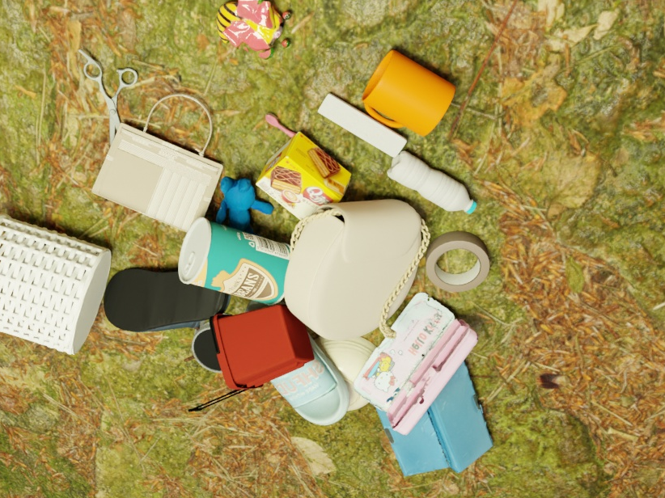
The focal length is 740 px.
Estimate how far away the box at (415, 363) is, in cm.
117.6
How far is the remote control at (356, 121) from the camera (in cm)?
105.4
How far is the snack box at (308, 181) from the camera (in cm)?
108.8
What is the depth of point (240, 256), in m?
1.059
